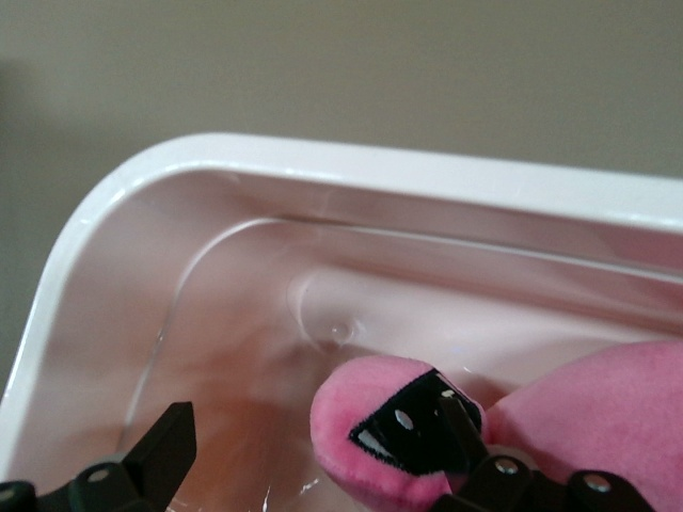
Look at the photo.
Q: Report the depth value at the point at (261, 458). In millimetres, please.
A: About 237 millimetres.
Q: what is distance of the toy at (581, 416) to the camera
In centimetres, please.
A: Close to 14.9 centimetres.
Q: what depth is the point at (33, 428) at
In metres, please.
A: Roughly 0.129 metres.
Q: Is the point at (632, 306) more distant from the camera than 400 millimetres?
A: No
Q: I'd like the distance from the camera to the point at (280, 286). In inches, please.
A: Estimated at 9.2 inches.
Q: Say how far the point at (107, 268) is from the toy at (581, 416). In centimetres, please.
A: ~17.4 centimetres
